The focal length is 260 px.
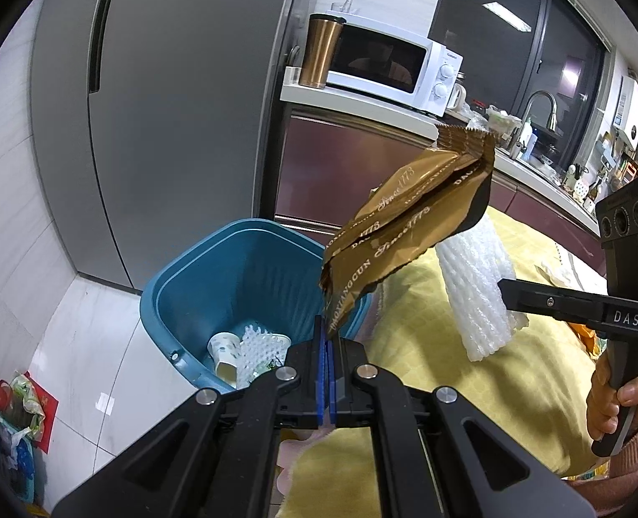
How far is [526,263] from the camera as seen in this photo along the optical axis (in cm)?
29.4

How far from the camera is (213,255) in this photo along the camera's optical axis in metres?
0.278

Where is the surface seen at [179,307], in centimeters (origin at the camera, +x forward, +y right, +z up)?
(24.9, -15.3, -5.3)

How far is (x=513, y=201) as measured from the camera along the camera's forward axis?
634mm

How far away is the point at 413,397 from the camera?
0.228 feet

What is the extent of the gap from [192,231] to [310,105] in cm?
43.7

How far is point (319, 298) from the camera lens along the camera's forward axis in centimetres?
31.4

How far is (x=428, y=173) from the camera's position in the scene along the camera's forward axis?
75 millimetres

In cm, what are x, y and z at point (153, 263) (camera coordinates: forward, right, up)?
(69.9, -52.8, -1.4)

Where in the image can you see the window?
(508,58)

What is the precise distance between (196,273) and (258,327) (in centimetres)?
16.9

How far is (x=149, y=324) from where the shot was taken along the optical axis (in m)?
0.170

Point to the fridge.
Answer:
(162, 125)

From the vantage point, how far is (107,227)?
594 mm

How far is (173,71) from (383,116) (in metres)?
0.475

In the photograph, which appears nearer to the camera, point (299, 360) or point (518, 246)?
point (299, 360)

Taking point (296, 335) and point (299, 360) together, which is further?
point (296, 335)

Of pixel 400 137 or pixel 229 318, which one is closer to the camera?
pixel 229 318

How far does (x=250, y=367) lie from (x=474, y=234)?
0.274 m
